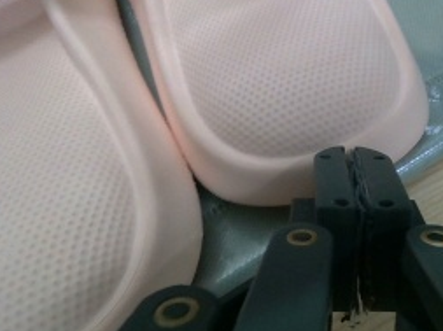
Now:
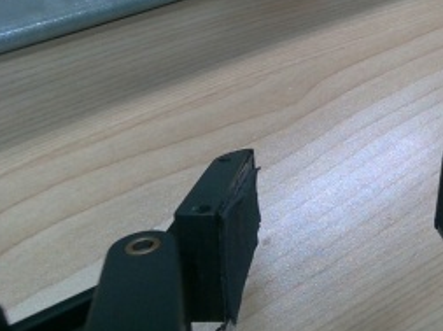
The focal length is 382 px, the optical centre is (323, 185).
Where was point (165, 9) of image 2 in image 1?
out of view
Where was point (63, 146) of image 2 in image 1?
out of view
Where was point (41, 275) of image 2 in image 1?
out of view
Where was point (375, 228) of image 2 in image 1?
out of view
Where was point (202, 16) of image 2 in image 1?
out of view
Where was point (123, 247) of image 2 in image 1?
on the gripper
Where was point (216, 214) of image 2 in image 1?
on the gripper
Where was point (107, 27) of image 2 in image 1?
out of view
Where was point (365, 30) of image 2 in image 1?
out of view
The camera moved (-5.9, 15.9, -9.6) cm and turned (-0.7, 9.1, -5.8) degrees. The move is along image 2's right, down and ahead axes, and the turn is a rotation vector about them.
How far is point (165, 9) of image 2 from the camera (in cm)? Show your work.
Match in image 1: out of view, so can't triangulate
Depth ≈ 17.7 cm
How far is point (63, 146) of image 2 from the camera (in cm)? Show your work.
Match in image 1: out of view, so can't triangulate
Depth ≈ 14.2 cm
